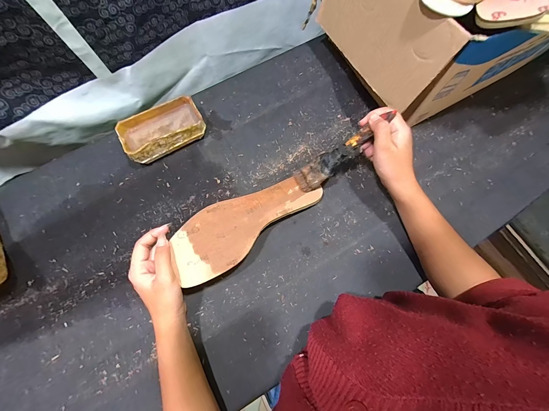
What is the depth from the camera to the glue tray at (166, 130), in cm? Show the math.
Opposite edges: (122, 148), (201, 114)
Physical span parallel to the image plane ≈ 13.9 cm
Span in pixels = √((201 - 122)² + (148 - 114)²) = 86 px
Focal length ≈ 260 px
Depth = focal length · physical span / span in pixels = 260 · 13.9 / 86 = 42.0 cm
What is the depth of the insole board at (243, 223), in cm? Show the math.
Opposite edges: (181, 287), (320, 187)
Physical span parallel to the image plane ≈ 24.0 cm
Span in pixels = √((320 - 181)² + (287 - 187)²) = 171 px
Depth = focal length · physical span / span in pixels = 260 · 24.0 / 171 = 36.5 cm
